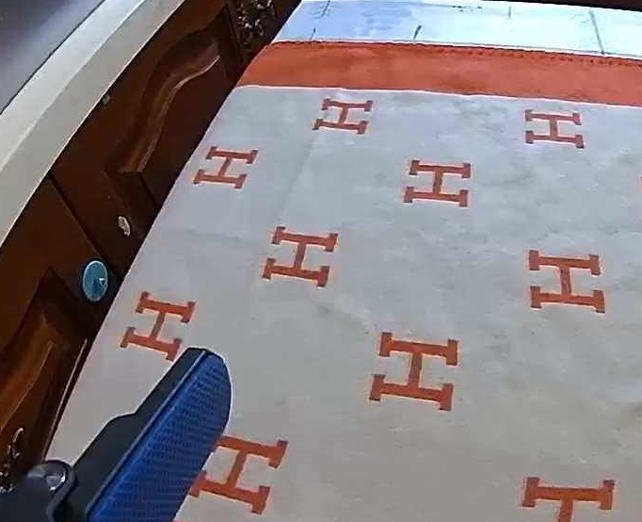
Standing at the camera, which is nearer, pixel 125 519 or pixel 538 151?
pixel 125 519

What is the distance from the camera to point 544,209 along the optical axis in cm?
37.5

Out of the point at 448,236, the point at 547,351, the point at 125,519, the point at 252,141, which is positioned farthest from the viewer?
the point at 252,141

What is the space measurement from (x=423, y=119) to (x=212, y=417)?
0.387 metres

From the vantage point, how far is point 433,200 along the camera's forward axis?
0.401 meters

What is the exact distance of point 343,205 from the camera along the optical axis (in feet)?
1.365

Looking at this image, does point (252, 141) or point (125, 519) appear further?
point (252, 141)

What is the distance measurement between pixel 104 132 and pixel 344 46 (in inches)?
9.82

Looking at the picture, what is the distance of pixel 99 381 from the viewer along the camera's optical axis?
0.365m

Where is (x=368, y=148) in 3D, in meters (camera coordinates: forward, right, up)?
(0.448, 0.036, 0.088)

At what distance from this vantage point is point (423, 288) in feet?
1.176

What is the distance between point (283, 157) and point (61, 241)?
0.209 m

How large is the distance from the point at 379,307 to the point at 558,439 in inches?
5.29

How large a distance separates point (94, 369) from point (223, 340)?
97mm

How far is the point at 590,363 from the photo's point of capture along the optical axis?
0.301m

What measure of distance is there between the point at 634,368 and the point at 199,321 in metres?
0.272

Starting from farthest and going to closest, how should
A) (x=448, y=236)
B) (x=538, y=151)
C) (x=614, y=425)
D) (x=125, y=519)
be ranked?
(x=538, y=151) → (x=448, y=236) → (x=614, y=425) → (x=125, y=519)

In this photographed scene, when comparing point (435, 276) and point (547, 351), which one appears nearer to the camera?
point (547, 351)

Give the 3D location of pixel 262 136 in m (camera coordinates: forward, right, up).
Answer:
(0.484, -0.052, 0.104)

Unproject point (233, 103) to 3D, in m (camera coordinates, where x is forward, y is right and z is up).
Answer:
(0.524, -0.085, 0.143)

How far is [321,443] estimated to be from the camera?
31.1 centimetres

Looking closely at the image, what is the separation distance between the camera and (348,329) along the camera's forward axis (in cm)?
35.2

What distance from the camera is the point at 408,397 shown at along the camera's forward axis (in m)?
0.316
